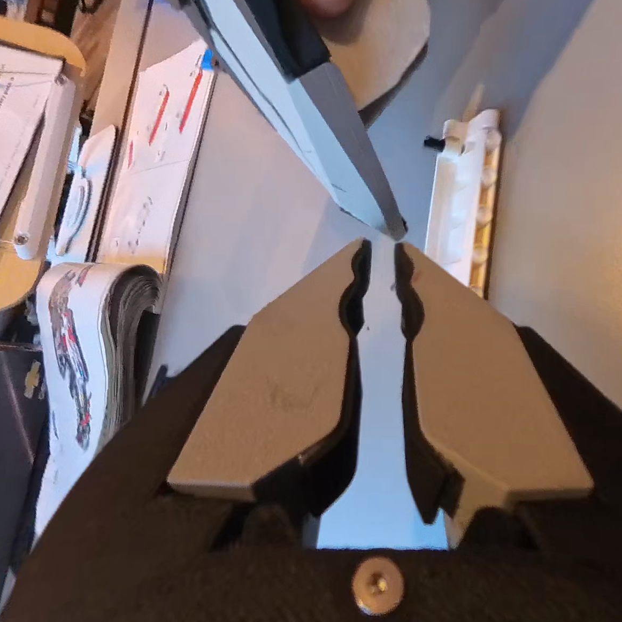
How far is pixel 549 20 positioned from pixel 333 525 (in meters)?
0.238

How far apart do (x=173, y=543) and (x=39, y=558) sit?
17 mm

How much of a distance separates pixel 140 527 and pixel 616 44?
19.4cm

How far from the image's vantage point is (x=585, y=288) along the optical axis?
13.2 cm

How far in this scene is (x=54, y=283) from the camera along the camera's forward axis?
469mm

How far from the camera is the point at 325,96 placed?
122mm

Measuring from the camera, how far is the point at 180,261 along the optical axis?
383 millimetres

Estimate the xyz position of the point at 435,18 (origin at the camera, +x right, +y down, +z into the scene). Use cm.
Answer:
(6.4, -14.9, 20.2)

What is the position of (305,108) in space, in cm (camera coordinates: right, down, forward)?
(-0.1, -5.9, 12.4)

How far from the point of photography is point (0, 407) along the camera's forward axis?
0.569 m

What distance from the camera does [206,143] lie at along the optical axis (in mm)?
387

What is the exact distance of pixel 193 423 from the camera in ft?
0.260

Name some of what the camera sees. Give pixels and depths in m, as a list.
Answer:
- instruction booklet [92,355]: 0.389 m
- white Lego beam [465,194]: 0.173 m
- black pin [432,141]: 0.184 m

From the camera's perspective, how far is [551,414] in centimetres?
7.0
